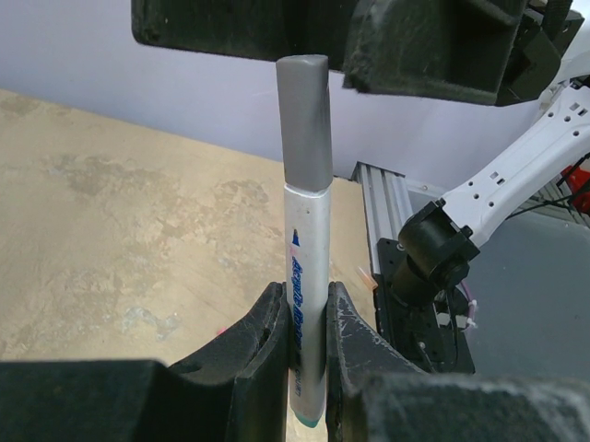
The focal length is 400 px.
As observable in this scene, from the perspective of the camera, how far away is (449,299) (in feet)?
1.689

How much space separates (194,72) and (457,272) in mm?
495

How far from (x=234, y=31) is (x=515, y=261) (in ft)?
2.347

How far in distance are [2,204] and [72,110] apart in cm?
22.2

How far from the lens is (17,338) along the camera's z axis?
15.28 inches

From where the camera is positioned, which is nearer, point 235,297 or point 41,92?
point 235,297

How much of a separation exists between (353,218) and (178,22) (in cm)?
57.3

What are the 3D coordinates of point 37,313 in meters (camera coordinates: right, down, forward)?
(-0.251, 0.091, 0.410)

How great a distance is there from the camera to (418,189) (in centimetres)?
76.4

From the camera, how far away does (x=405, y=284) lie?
1.661 feet

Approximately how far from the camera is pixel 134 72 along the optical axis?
0.649m

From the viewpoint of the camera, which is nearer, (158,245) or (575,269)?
(158,245)

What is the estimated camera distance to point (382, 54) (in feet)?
0.196

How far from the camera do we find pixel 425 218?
1.488 feet

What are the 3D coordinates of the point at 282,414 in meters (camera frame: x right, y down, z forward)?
(-0.003, 0.052, 0.106)

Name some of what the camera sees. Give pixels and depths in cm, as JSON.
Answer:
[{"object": "white pen", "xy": [307, 276], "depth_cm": 10.8}, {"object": "dark grey pen cap", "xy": [305, 123], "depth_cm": 9.1}]

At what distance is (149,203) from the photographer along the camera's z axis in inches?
21.76

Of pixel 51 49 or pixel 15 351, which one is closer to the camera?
pixel 15 351
